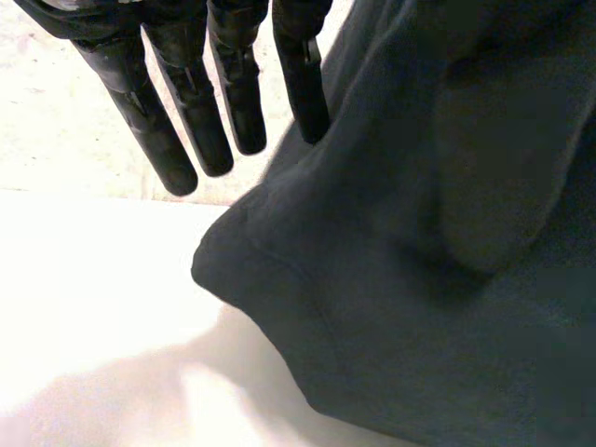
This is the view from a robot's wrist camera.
The point at (x=103, y=172) lies at roughly 56.0 centimetres from the camera.
The point at (x=103, y=172) and the point at (x=43, y=194) are 8.6 centimetres apart.
Taking depth into account, the point at (x=0, y=343) and the point at (x=85, y=143) are 41.2 centimetres apart.
